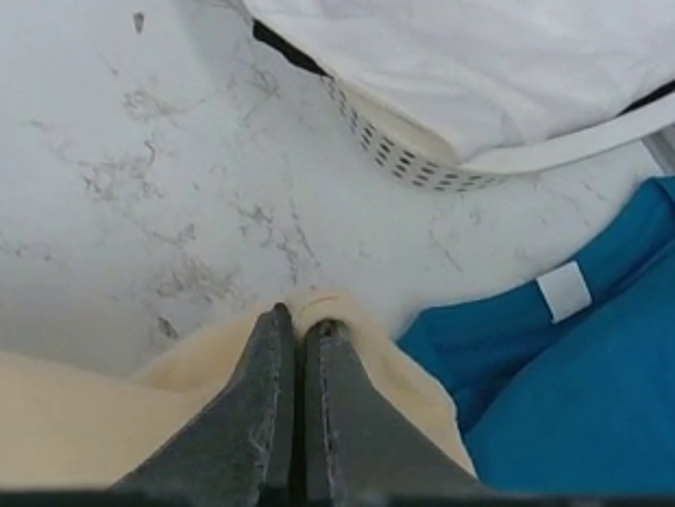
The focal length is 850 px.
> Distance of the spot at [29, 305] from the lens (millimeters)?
The depth is 404 mm.
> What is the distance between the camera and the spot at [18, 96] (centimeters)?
Around 43.9 cm.
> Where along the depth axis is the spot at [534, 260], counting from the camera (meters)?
It's roughly 0.442 m from the lens.
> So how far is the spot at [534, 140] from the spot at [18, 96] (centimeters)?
About 26.4 cm apart.
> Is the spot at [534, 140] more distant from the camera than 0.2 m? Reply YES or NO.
YES.
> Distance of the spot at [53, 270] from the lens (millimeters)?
The spot at [53, 270] sits about 410 mm away.
